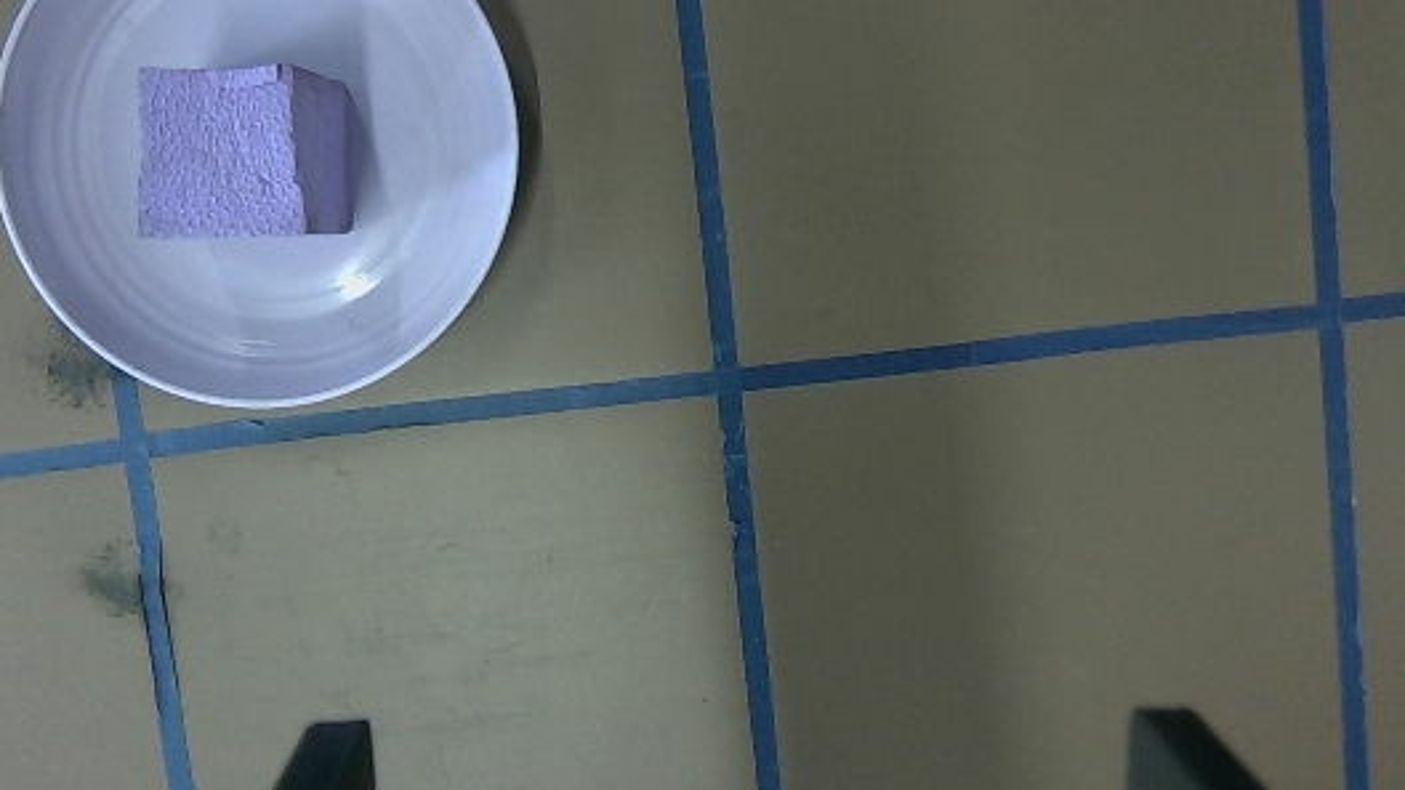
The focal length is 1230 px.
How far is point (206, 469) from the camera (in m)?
0.50
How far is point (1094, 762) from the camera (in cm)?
50.1
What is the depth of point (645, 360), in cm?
49.1
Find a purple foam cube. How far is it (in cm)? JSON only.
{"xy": [246, 144], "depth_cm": 42.2}
